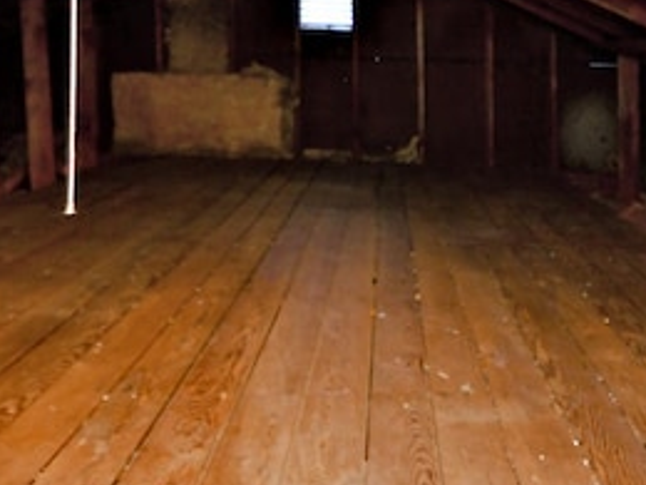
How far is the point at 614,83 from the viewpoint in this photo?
270 inches

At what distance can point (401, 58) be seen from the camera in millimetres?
7041

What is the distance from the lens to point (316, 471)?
5.50 feet

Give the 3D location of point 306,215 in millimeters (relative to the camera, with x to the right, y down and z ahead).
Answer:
(-74, -182, 4421)

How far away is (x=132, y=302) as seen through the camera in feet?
9.28

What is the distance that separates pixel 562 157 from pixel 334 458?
603 cm

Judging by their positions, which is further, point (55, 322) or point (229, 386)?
point (55, 322)

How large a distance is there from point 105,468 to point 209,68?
19.3 ft

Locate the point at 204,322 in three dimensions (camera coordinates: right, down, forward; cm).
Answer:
(-37, 24, 261)

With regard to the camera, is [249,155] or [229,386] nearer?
[229,386]

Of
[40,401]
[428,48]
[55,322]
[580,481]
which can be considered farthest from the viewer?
[428,48]

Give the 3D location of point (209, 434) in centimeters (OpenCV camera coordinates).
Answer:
(-24, 42, 186)

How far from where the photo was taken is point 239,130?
7.18 metres

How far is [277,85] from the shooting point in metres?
7.10

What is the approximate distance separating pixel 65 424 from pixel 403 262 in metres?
1.77

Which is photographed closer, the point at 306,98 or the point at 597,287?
the point at 597,287

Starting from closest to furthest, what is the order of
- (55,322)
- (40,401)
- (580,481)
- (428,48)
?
(580,481)
(40,401)
(55,322)
(428,48)

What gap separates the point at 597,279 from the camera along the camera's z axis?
10.0 feet

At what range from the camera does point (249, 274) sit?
125 inches

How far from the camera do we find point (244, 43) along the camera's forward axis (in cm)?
709

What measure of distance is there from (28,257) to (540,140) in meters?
5.09

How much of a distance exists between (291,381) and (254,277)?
1050 mm

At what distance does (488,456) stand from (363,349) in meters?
0.71
